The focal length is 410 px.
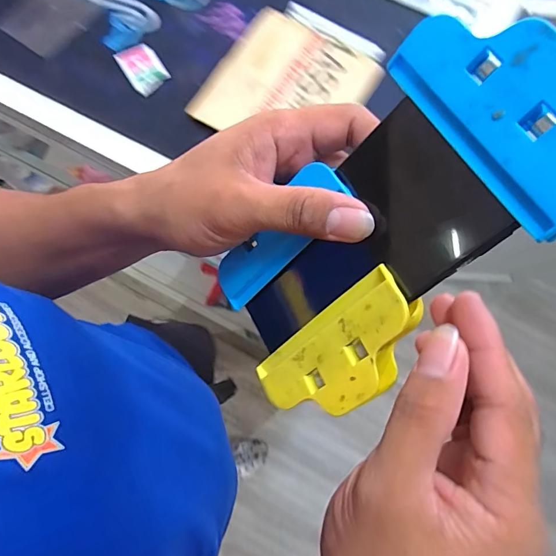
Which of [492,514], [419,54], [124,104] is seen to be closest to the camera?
[492,514]

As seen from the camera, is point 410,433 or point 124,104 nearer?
point 410,433

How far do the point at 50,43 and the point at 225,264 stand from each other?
1.181 ft

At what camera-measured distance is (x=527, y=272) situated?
4.548 ft

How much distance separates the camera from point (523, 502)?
5.58 inches

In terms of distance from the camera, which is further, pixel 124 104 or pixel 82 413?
pixel 124 104

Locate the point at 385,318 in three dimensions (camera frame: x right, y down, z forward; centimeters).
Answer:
(4.8, 1.8, 18.0)

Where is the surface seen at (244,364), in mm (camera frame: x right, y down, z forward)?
(-106, 281, 1328)

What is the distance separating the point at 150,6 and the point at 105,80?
107mm

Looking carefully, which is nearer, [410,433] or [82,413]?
[410,433]

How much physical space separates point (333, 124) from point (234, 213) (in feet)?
0.21

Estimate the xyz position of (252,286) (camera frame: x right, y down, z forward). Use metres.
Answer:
(-0.014, 0.005, 0.236)

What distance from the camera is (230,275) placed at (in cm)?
24.4

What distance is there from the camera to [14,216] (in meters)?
0.29

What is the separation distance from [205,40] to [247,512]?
1.22 meters

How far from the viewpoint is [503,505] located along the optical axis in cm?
14.3

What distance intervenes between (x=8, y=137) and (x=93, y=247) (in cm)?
82.2

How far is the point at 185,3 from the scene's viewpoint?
0.45m

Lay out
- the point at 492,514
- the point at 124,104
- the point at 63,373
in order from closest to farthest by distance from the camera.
the point at 492,514 → the point at 63,373 → the point at 124,104

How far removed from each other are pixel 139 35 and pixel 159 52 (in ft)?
0.10

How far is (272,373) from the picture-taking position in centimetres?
22.7

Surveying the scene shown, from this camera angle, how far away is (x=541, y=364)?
4.530 feet

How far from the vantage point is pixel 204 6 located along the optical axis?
44.9 cm
